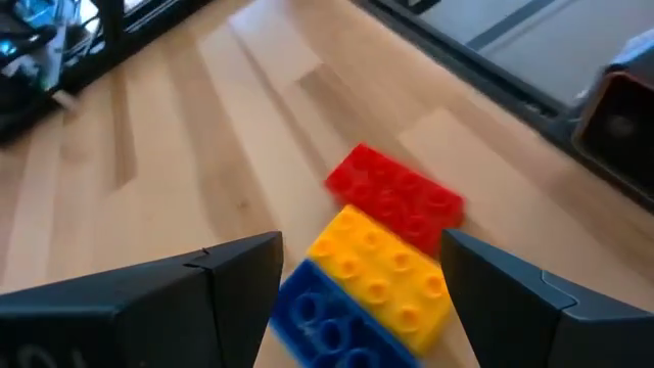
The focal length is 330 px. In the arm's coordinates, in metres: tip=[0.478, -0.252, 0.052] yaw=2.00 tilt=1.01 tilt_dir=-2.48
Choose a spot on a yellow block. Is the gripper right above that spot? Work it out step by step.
Yellow block: at (391, 279)
Spot straight below the gripper: (377, 269)
Gap right in the picture ≈ 0.005 m
Gap up in the picture ≈ -0.004 m
Picture right, in the arm's axes = (cos(yaw), sin(yaw)) = (cos(2.00), sin(2.00)) = (-0.416, 0.909)
Picture up, in the arm's axes = (-sin(yaw), cos(yaw)) = (-0.909, -0.416)
Move = gap right × picture right + gap up × picture up = 0.005 × (-0.416, 0.909) + (-0.004) × (-0.909, -0.416) = (0.002, 0.006) m
Goal = tip + move = (0.478, -0.252) + (0.002, 0.006) = (0.480, -0.246) m
Length of the move = √(0.002² + 0.006²) = 0.006 m
Lined up (within 0.02 m)? 0.006 < 0.02, so yes
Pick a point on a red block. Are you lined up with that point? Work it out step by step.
Red block: at (416, 208)
Spot straight below the gripper: (377, 269)
Gap right in the picture ≈ 0.018 m
Gap up in the picture ≈ 0.027 m
Picture right, in the arm's axes = (cos(yaw), sin(yaw)) = (cos(2.00), sin(2.00)) = (-0.416, 0.909)
Picture up, in the arm's axes = (-sin(yaw), cos(yaw)) = (-0.909, -0.416)
Move = gap right × picture right + gap up × picture up = 0.018 × (-0.416, 0.909) + 0.027 × (-0.909, -0.416) = (-0.032, 0.005) m
Goal = tip + move = (0.478, -0.252) + (-0.032, 0.005) = (0.446, -0.247) m
Length of the move = √((-0.032)² + 0.005²) = 0.032 m
Lined up (within 0.02 m)? 0.032 ≥ 0.02, so no
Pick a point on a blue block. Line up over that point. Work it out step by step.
Blue block: at (332, 335)
Spot straight below the gripper: (377, 269)
Gap right in the picture ≈ -0.020 m
Gap up in the picture ≈ -0.022 m
Picture right, in the arm's axes = (cos(yaw), sin(yaw)) = (cos(2.00), sin(2.00)) = (-0.416, 0.909)
Picture up, in the arm's axes = (-sin(yaw), cos(yaw)) = (-0.909, -0.416)
Move = gap right × picture right + gap up × picture up = -0.020 × (-0.416, 0.909) + (-0.022) × (-0.909, -0.416) = (0.028, -0.009) m
Goal = tip + move = (0.478, -0.252) + (0.028, -0.009) = (0.506, -0.261) m
Length of the move = √(0.028² + (-0.009)²) = 0.029 m
Lined up already (within 0.02 m)? 0.029 ≥ 0.02, so no
